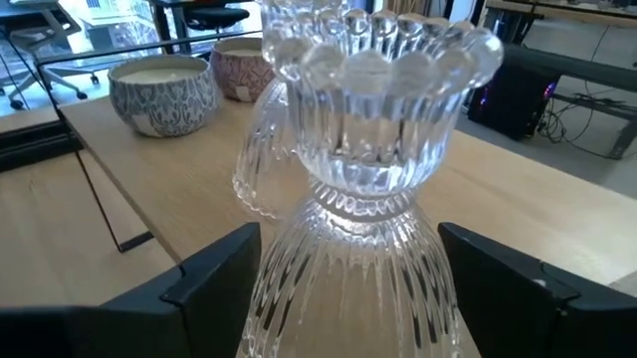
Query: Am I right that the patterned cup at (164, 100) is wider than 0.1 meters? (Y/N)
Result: N
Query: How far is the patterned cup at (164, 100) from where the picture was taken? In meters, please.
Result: 0.187 meters
